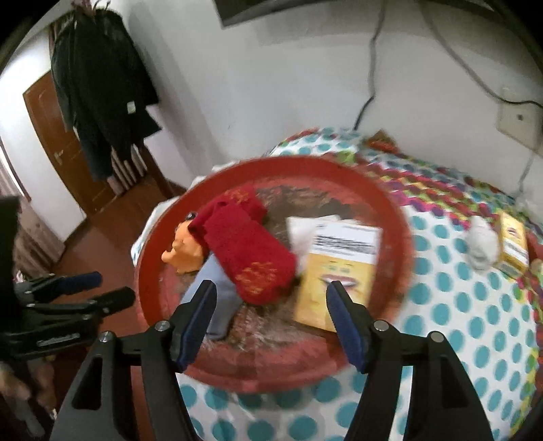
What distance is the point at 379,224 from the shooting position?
0.233m

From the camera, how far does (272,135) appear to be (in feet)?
1.831

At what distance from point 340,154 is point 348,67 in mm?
186

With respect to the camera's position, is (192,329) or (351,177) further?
(351,177)

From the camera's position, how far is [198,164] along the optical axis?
1.024 metres

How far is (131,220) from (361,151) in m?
1.992

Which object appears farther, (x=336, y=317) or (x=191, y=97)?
(x=191, y=97)

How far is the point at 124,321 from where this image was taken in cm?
96.6

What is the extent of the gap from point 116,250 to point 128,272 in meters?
0.394

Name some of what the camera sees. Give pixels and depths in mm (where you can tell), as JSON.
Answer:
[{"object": "red tray", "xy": [390, 210], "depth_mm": 210}, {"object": "white sock", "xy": [480, 245]}]

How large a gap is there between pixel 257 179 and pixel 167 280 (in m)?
0.219

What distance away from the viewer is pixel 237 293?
0.194 m

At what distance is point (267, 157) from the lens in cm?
33.5

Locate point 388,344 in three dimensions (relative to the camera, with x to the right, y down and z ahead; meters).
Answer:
(0.044, 0.042, 0.060)

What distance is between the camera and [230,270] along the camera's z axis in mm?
181

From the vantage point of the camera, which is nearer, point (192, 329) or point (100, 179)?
point (192, 329)

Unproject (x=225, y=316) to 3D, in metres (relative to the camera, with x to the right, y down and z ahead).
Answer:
(-0.043, 0.081, 0.183)

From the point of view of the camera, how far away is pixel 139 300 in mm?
187
